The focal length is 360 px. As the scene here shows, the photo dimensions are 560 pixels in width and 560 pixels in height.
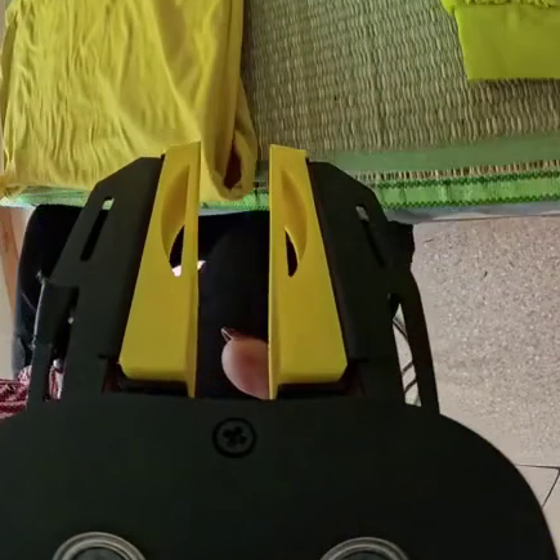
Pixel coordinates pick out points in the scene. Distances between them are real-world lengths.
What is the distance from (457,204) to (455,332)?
663 mm

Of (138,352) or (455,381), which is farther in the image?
(455,381)

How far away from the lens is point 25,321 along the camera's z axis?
1.583ft

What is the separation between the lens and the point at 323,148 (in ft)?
0.622

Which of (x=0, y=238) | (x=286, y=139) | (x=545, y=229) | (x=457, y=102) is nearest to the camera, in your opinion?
(x=457, y=102)

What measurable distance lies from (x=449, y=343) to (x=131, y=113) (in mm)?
749

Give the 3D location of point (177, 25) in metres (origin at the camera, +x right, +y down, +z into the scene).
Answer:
(-0.075, -0.183, 0.211)

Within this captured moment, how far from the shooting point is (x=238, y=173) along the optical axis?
0.708 feet

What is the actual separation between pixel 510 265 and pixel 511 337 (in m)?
0.153

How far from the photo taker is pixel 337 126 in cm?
18.1

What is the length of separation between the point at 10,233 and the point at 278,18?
3197 mm

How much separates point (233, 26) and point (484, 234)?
2.038 feet

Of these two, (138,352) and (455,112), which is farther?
(455,112)

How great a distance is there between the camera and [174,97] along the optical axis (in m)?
0.233

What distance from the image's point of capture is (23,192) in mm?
502

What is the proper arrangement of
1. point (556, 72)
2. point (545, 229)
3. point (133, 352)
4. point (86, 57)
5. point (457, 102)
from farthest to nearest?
point (545, 229)
point (86, 57)
point (457, 102)
point (556, 72)
point (133, 352)

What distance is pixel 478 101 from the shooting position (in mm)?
138

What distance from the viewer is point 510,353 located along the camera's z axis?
0.683 m

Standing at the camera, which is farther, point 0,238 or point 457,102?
point 0,238

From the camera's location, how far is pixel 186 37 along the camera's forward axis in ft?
0.689

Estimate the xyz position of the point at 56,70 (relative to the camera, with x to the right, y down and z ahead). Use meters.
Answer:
(-0.311, -0.269, 0.373)

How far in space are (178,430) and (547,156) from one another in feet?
0.548

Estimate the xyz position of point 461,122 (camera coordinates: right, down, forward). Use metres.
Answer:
(0.086, -0.066, 0.145)
